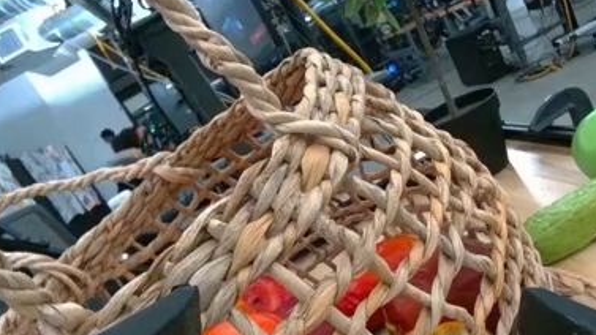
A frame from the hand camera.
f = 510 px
If the robot grabbed at the view's centre and missed the cucumber at (593, 207), on which side of the cucumber at (593, 207) did that attempt land, right or left?
left

Compared with panning left, does panning the camera right carry less or more chance of the cucumber at (593, 207) blocking the middle of the view?
more

